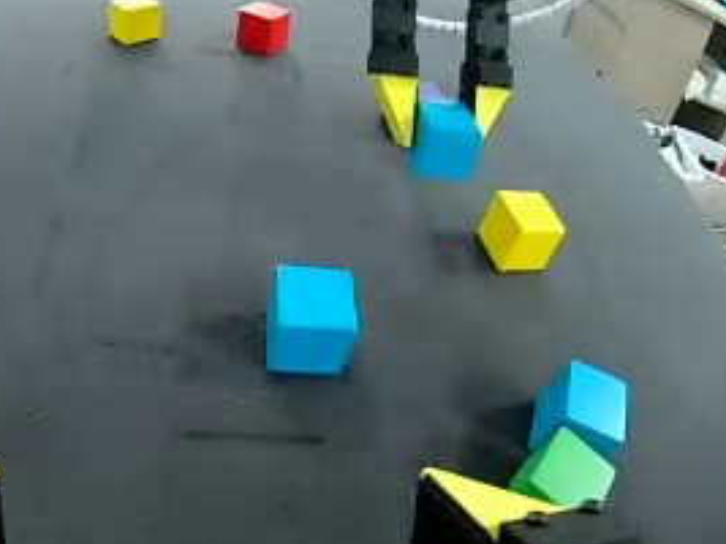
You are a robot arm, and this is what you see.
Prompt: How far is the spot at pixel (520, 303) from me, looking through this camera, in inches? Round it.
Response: 11 in

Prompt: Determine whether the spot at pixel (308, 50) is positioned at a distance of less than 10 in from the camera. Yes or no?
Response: No

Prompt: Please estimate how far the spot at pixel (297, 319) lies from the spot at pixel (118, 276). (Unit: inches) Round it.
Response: 3 in

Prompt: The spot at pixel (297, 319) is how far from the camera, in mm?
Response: 205 mm

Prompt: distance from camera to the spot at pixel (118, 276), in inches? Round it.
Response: 9 in

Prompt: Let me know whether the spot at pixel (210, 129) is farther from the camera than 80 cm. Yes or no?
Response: No

